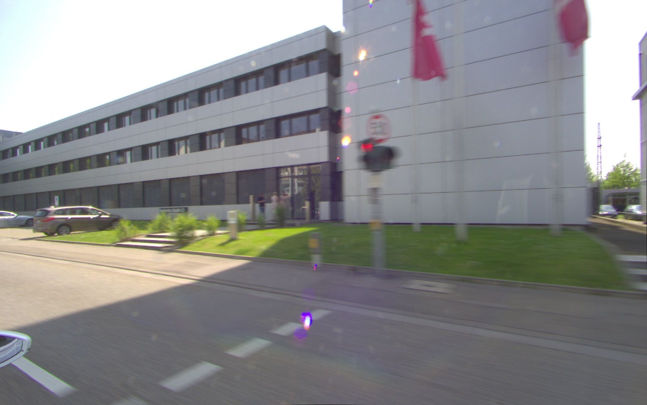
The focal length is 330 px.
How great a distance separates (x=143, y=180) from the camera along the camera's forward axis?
29.5m

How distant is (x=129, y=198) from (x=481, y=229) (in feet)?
102

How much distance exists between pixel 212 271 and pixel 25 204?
2075 inches

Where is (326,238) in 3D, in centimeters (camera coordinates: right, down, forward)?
(9, 88, 1020)

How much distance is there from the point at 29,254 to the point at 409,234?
13.8 metres

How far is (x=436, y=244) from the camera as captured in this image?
8356mm

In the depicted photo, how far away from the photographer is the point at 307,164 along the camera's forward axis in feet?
66.0

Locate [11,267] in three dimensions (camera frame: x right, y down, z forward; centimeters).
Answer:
(-895, 160, 947)

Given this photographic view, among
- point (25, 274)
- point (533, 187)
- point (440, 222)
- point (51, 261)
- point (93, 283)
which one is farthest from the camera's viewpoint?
point (440, 222)

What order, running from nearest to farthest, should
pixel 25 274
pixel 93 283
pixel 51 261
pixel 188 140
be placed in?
pixel 93 283 → pixel 25 274 → pixel 51 261 → pixel 188 140

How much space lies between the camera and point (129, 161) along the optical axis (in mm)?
31612

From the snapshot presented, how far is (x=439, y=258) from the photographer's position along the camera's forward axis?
738 centimetres

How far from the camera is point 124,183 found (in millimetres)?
31693

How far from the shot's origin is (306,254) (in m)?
8.90

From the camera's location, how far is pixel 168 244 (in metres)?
12.0

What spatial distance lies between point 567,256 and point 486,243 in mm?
1704

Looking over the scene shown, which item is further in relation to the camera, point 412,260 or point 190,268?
point 190,268

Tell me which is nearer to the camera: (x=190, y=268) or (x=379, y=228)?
(x=190, y=268)

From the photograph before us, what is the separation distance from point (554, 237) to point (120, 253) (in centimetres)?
1340

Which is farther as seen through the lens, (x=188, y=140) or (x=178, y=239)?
(x=188, y=140)

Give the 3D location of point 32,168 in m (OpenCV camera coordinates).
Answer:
(-38.37, -5.03, 43.58)

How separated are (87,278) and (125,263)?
1.88 meters

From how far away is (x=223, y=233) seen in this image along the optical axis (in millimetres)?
13754
